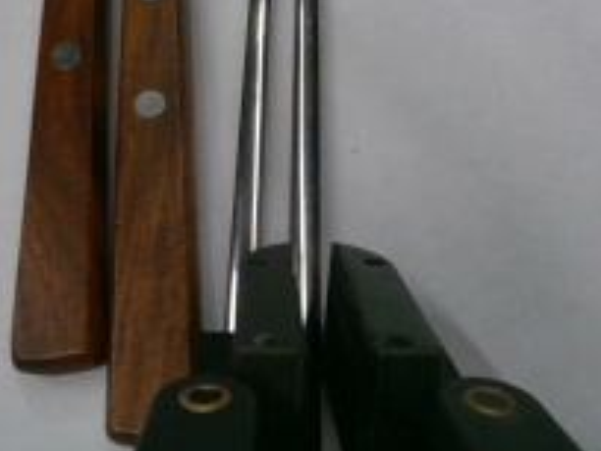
Which is further off, the twin chopstick at (257, 72) or pixel (39, 366)?
Answer:
The twin chopstick at (257, 72)
Which is further off, pixel (334, 4) or pixel (531, 378)?
Answer:
Pixel (334, 4)
Which is further off, pixel (142, 313) or pixel (481, 119)?
Answer:
Pixel (481, 119)
How far from the camera would you say pixel (296, 154) is in cm? Roughly is fine. Say it as you would aloud.
Answer:
Twelve centimetres
